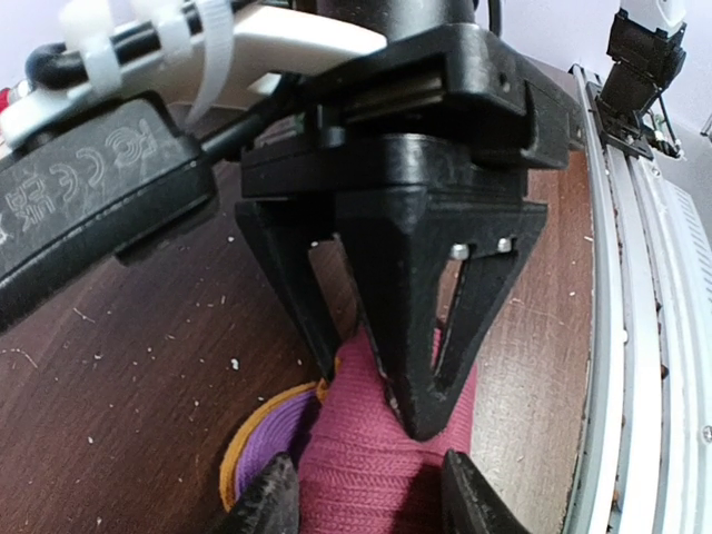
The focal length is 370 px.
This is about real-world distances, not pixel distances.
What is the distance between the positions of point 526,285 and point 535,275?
11mm

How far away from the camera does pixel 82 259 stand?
0.04 meters

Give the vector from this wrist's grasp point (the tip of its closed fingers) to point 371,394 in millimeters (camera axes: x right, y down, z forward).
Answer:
(1, -19, 12)

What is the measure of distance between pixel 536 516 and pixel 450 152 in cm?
14.1

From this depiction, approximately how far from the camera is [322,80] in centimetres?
7.3

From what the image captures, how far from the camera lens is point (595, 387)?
15.6cm

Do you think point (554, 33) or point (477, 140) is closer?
point (477, 140)

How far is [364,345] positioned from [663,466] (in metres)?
0.17

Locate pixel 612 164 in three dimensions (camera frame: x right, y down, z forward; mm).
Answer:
(236, -109, 294)

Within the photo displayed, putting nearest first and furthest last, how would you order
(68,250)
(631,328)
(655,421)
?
(68,250) → (655,421) → (631,328)

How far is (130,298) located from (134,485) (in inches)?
3.56

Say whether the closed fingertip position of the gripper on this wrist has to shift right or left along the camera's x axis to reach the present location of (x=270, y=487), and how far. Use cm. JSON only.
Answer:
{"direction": "left", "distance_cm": 2.2}

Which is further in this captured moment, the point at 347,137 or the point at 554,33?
the point at 554,33

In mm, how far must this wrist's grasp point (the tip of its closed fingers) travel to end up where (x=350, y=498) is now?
10

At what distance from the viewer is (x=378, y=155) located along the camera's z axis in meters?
0.07

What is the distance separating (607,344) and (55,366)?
0.28 meters

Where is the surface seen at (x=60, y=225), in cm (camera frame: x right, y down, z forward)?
(-4.5, -0.8, 4.2)

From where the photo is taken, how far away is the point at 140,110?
0.159 ft

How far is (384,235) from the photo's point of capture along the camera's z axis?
6.8 cm

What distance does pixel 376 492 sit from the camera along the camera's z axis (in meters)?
0.09

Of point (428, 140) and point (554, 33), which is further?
point (554, 33)

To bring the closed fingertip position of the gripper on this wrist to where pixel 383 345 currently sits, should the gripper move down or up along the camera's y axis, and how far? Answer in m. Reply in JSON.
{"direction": "up", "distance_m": 0.036}

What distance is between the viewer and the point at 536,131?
0.213 feet

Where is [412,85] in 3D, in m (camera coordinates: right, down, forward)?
(0.008, -0.035, 0.061)

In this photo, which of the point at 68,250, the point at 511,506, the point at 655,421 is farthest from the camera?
the point at 655,421

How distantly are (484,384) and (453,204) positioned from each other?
0.11m

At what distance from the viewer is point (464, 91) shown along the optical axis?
0.176 ft
